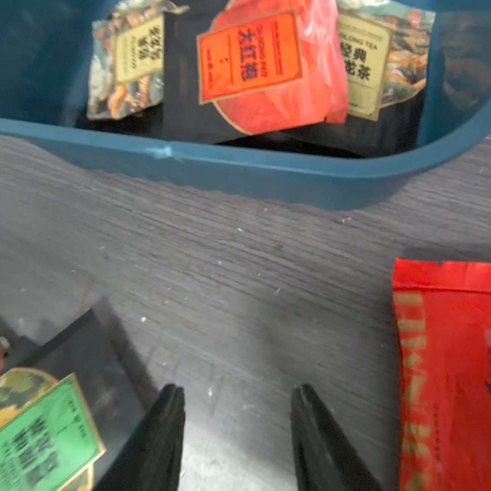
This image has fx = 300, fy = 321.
[request] Tapping the teal storage box at (x=19, y=55) on its left edge sends it which way, toward the centre or away from the centre of the image?
[reply] Toward the centre
[request] A speaker who always confuses left and right asks for 'the right one' of the orange-red label at (x=251, y=59) and the lone shiny red sachet at (x=475, y=375) in this picture. Which do they actually want, the lone shiny red sachet at (x=475, y=375) or the orange-red label at (x=251, y=59)?
[reply] The orange-red label
[request] Which of the orange-red label at (x=251, y=59) or the lone shiny red sachet at (x=475, y=375) would a right-to-left scan of the image pass over second?
[reply] The orange-red label
